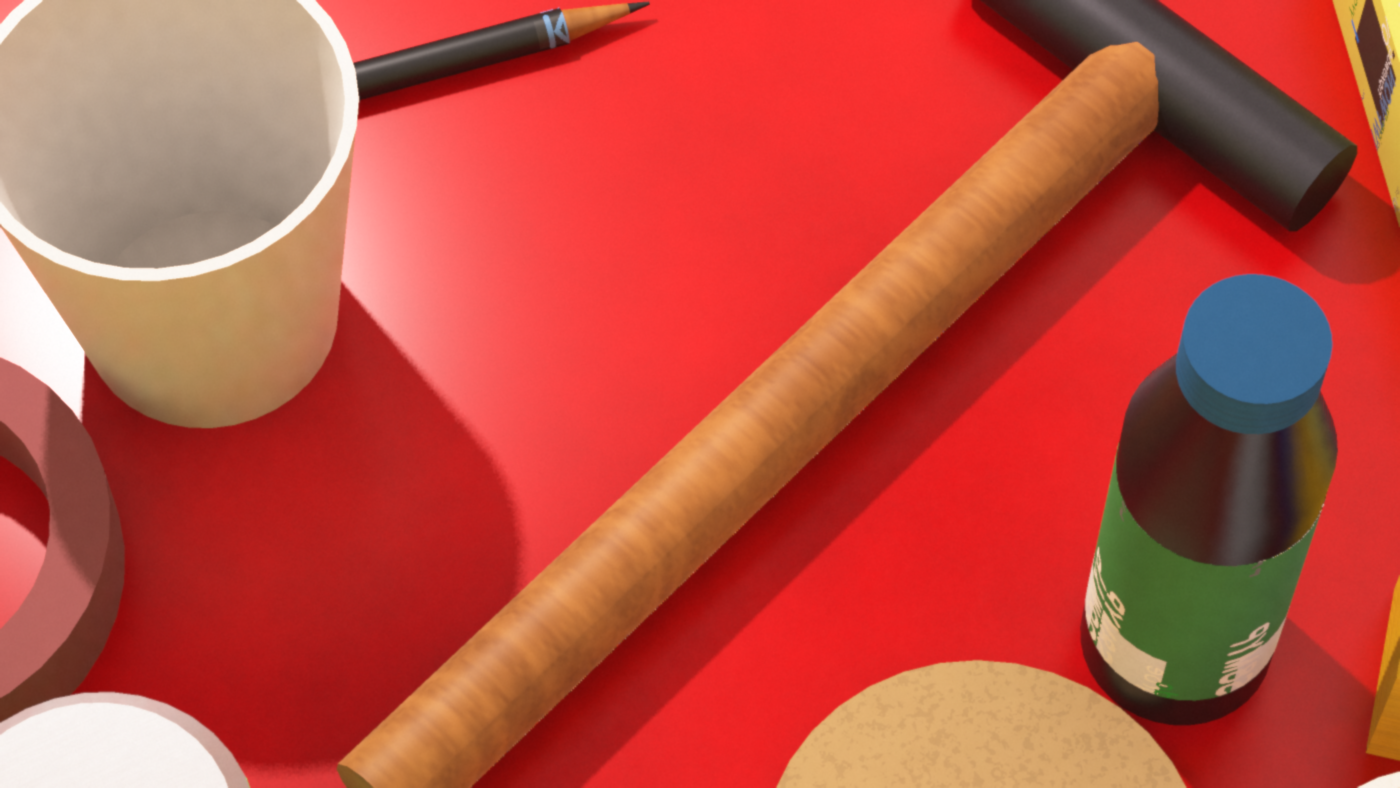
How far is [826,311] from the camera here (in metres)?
0.861

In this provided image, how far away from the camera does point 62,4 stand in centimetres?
82.3

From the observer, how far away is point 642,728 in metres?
0.833

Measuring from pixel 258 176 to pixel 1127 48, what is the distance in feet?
0.719

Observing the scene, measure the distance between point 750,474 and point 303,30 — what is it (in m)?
0.147

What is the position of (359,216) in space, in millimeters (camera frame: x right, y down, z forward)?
(-86, -45, 900)

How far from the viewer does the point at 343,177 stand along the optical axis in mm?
803

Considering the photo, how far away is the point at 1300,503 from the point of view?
744 mm

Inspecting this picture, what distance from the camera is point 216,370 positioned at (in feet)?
2.746

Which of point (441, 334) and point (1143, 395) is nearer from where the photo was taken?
point (1143, 395)

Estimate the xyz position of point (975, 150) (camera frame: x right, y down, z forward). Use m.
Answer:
(0.070, -0.062, 0.909)

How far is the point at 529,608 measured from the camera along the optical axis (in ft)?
2.694

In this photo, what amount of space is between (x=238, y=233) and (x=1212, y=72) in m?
0.247

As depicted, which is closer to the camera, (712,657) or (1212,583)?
(1212,583)

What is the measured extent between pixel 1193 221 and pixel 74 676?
29.9 centimetres

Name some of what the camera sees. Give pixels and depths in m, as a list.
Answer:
- cup (182, 184): 0.887 m

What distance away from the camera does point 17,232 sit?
31.04 inches

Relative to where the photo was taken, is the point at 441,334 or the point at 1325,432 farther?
the point at 441,334
